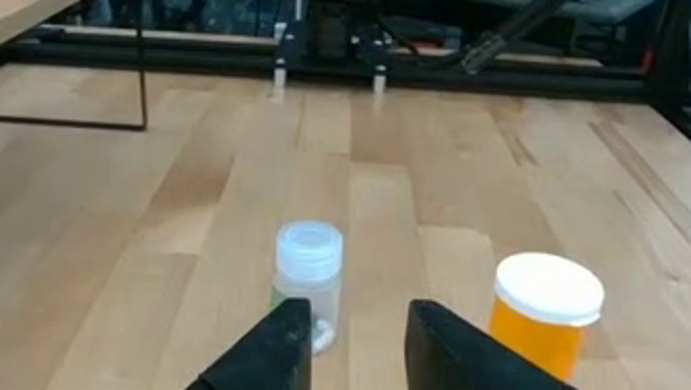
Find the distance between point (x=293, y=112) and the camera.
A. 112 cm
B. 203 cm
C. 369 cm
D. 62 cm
D.

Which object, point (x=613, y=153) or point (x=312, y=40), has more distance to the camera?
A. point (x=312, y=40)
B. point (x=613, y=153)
A.

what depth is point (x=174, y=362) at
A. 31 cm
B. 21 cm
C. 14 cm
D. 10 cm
A.

